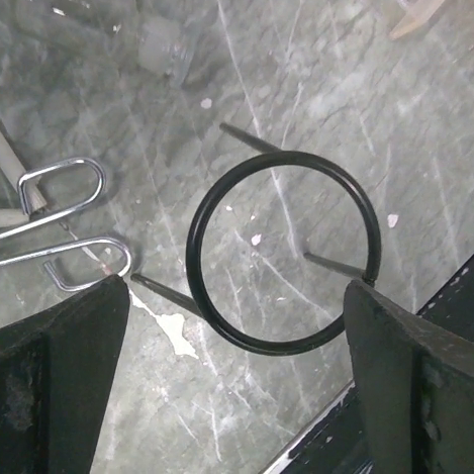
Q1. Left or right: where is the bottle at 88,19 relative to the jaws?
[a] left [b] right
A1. a

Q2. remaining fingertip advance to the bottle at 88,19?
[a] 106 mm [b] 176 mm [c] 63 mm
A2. b

